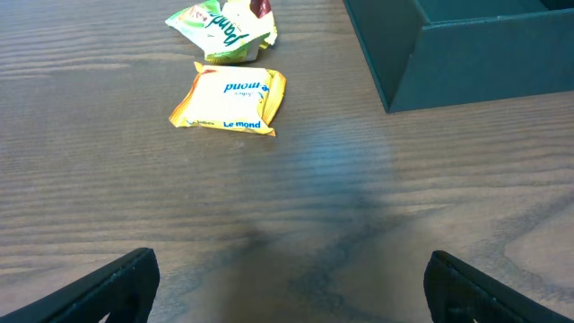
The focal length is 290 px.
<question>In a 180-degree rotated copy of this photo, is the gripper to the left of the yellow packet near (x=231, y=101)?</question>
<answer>Yes.</answer>
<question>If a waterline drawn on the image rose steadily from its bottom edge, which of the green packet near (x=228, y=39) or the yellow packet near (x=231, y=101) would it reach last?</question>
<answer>The green packet.</answer>
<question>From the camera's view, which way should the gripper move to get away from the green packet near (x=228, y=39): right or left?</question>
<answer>Right.</answer>
